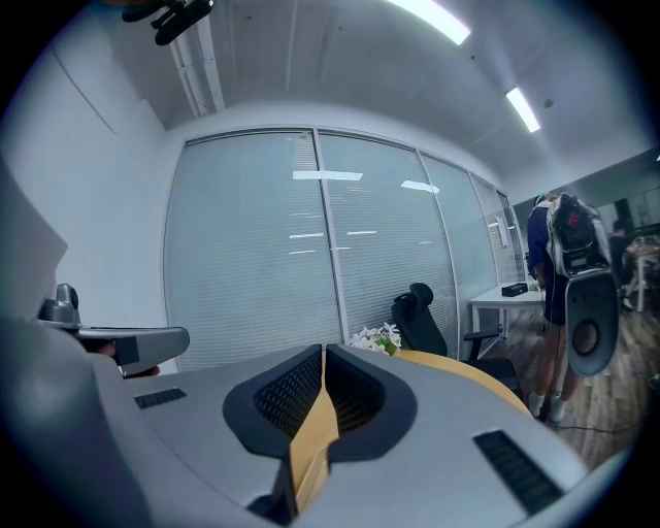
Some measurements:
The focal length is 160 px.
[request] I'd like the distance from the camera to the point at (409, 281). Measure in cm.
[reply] Close to 103.1cm.
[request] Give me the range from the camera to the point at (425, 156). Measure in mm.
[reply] The depth is 1299mm.
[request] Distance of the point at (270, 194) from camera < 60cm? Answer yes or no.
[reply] no
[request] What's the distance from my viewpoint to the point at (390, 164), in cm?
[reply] It's roughly 114.9cm from the lens.
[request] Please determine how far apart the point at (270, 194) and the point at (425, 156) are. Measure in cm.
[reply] Around 162.6cm, point to point.
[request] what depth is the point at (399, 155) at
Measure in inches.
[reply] Approximately 47.2in.
